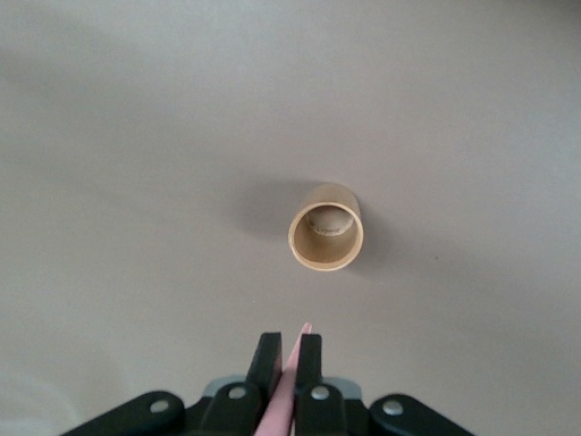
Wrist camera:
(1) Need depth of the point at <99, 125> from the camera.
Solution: 24.3 in
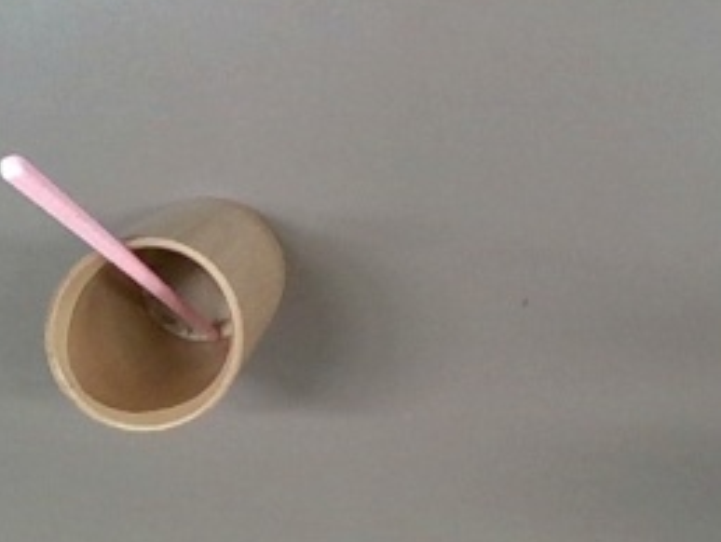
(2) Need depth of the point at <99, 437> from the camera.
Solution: 23.0 in
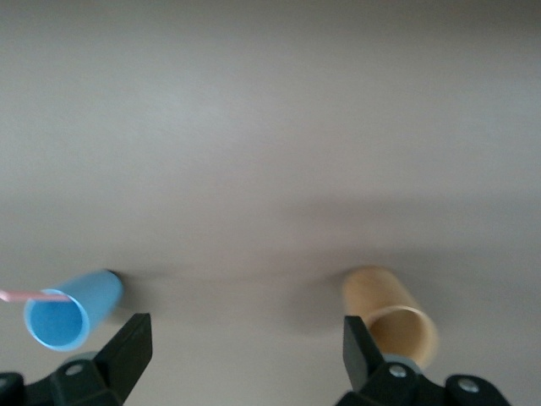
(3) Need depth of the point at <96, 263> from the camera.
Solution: 19.6 in
